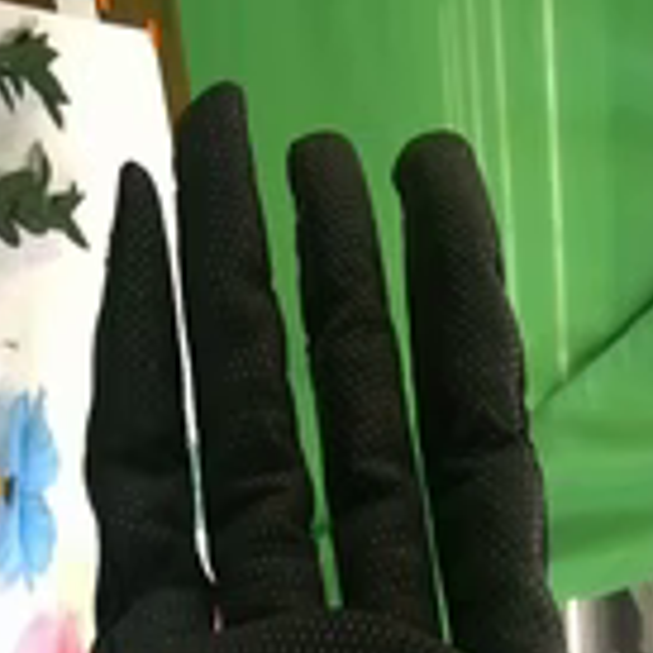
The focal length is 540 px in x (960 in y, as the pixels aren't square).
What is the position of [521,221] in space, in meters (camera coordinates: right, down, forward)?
(0.462, -0.137, 1.285)

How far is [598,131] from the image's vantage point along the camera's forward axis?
4.087 feet

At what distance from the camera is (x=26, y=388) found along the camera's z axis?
24.4cm

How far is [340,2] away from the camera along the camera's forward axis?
48.73 inches

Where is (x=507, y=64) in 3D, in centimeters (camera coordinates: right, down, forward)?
(41.1, -33.2, 124.6)

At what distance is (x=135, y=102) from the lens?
39.2cm

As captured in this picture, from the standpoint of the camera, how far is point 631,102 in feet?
4.033

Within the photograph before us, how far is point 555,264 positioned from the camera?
1287mm

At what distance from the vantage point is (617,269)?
4.173ft

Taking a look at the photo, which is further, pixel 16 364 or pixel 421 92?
pixel 421 92

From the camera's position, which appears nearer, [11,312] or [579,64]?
[11,312]

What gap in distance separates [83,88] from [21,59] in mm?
52

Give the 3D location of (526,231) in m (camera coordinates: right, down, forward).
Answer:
(0.474, -0.125, 1.286)

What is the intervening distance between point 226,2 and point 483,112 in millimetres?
600

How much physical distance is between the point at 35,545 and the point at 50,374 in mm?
55

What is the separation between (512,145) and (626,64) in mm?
259

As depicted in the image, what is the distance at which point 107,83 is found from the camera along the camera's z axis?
14.01 inches

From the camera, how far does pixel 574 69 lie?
4.045 feet

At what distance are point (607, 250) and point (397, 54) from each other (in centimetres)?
55.7

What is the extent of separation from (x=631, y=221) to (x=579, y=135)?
0.558 ft
